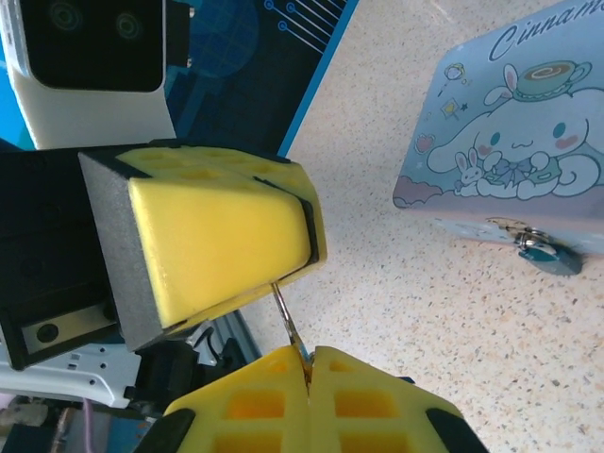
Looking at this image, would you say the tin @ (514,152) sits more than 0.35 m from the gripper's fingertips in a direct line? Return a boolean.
false

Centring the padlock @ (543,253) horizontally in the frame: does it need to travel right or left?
left

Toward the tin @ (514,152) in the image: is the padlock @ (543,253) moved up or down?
up

